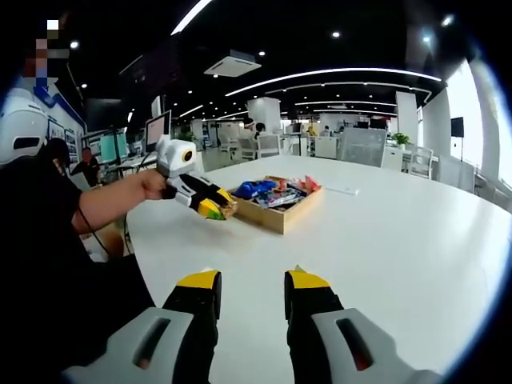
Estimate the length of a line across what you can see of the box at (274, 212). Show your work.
Actual size ≈ 18.9 cm
Opposite edges: (236, 217), (313, 209)
Apparent size = √((313 - 236)² + (217 - 209)²) = 77 px
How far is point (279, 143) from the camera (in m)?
3.14
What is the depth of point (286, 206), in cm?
34.4
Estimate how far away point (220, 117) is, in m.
5.12
